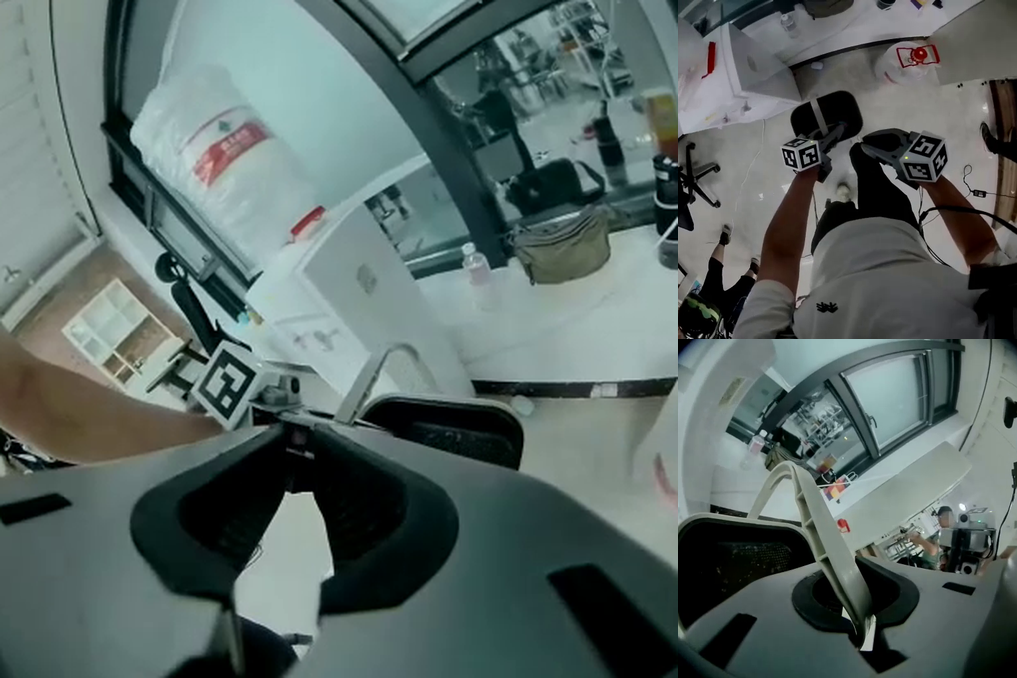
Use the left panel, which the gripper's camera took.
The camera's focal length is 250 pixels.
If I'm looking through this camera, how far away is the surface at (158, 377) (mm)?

Looks like 1069 millimetres.

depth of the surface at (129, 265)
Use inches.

I'd say 105 inches.

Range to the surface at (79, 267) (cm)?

It's 227 centimetres away.

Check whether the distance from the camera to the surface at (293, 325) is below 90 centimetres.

yes

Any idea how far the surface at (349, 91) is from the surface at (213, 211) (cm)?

Roughly 62 centimetres.

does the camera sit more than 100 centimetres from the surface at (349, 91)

no

